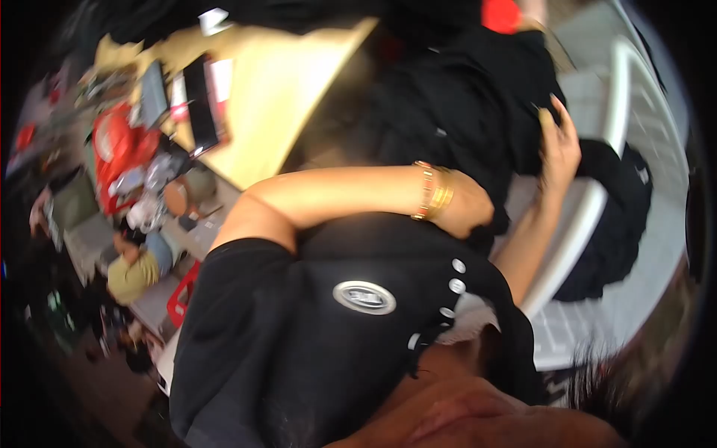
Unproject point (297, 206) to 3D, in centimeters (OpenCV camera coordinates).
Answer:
(-6.0, -2.2, 24.0)

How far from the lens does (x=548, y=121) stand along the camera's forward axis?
7.28 inches

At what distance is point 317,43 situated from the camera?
0.218 metres

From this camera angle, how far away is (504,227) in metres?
0.324

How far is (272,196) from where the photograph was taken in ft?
0.809

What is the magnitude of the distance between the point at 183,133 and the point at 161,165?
0.285 metres

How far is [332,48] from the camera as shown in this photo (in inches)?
8.67

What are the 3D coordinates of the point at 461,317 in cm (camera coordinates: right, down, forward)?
(9.0, 7.7, 16.7)

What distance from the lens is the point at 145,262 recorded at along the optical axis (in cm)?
98.4

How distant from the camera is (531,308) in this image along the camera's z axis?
0.287 m

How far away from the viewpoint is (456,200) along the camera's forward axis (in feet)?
0.699

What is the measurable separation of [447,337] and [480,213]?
0.478ft

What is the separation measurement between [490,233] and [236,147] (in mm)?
396

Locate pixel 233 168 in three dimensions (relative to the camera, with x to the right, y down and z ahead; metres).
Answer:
(-0.190, -0.091, 0.319)

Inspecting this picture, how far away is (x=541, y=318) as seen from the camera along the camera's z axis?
472 millimetres
